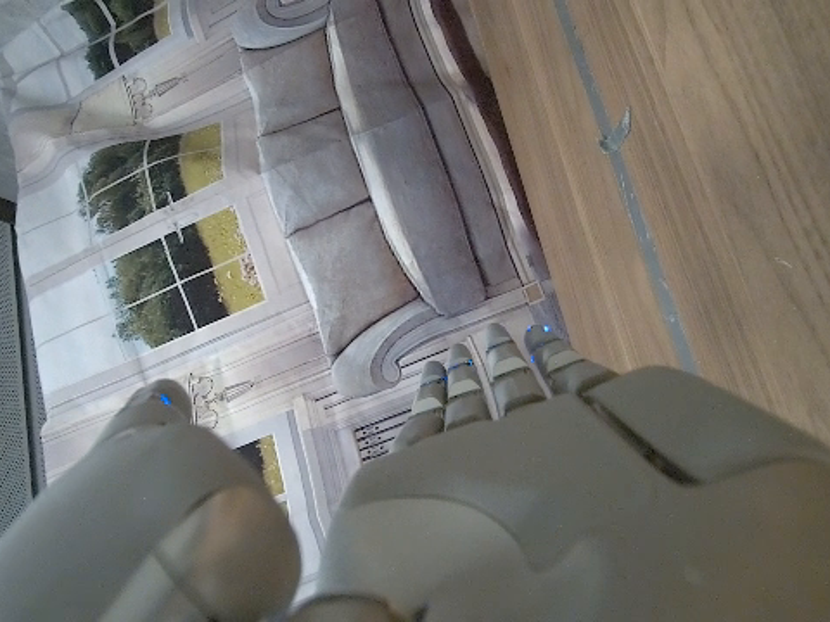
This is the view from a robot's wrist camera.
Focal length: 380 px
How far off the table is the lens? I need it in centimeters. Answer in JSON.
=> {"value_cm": 15.3}
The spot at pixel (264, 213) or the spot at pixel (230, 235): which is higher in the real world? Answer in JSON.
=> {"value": "spot at pixel (230, 235)"}
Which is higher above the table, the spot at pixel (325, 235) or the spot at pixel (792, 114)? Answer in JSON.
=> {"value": "spot at pixel (325, 235)"}
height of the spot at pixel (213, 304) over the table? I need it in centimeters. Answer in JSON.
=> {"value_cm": 51.6}
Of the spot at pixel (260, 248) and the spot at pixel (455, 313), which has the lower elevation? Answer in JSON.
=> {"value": "spot at pixel (455, 313)"}
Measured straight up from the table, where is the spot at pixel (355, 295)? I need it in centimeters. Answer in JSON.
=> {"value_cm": 28.7}
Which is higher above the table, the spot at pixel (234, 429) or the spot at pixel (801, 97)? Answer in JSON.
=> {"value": "spot at pixel (234, 429)"}
